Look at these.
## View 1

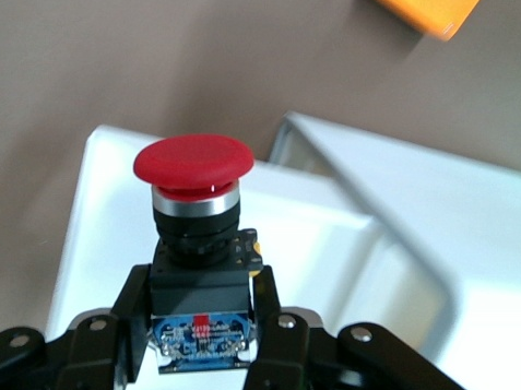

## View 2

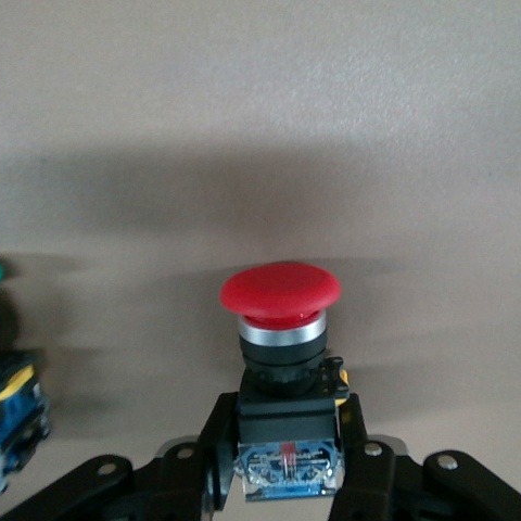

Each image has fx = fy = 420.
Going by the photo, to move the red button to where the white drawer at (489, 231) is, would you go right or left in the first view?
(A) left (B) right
(B) right

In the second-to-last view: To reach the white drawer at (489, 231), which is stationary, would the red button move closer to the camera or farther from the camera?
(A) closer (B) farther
(B) farther

